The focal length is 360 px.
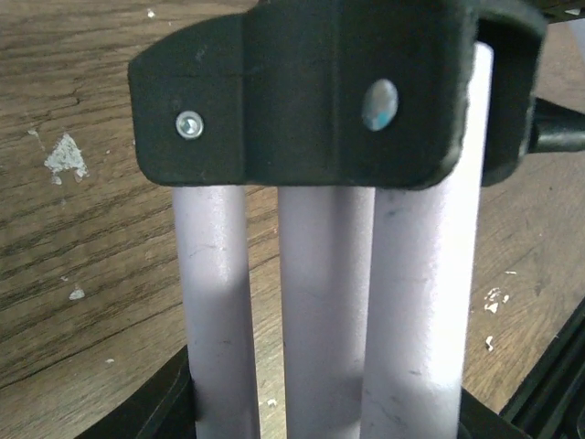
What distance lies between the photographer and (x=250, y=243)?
0.186 metres

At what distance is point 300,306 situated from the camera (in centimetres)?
6.8

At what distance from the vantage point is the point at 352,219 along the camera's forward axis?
6.2 centimetres

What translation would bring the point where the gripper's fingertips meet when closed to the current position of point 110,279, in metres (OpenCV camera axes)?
(-0.080, -0.011, 0.056)

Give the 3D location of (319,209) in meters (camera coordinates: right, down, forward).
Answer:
(0.004, -0.002, 0.062)

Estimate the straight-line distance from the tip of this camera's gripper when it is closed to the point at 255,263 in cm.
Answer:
9.4

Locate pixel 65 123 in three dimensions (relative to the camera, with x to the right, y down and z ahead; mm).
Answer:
(-100, -43, 154)

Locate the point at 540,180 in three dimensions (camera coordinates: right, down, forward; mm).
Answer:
(245, -42, 355)

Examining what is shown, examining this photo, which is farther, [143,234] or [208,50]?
[143,234]

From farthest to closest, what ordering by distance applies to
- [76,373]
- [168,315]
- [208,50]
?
[168,315] > [76,373] > [208,50]

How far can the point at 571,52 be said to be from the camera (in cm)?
45.6

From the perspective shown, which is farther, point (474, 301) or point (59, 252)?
point (474, 301)

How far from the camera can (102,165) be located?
0.519 feet

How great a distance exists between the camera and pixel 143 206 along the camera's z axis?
164 mm

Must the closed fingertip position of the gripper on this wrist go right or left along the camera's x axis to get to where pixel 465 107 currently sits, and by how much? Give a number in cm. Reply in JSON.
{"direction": "right", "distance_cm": 2.1}

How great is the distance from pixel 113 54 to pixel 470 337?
0.285m

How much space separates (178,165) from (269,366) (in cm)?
14.1

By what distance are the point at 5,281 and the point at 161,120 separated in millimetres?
120

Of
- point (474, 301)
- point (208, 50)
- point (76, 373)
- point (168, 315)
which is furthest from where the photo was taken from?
point (474, 301)

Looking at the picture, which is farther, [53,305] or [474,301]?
[474,301]

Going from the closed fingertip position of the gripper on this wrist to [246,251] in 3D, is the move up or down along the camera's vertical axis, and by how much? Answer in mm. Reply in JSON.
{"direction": "up", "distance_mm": 29}

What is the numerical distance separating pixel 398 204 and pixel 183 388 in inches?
2.11

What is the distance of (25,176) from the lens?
0.143 meters

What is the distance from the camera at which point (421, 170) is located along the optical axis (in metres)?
0.048

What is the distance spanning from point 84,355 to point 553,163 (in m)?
0.442

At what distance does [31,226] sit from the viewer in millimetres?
141

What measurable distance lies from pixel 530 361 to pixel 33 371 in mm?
337
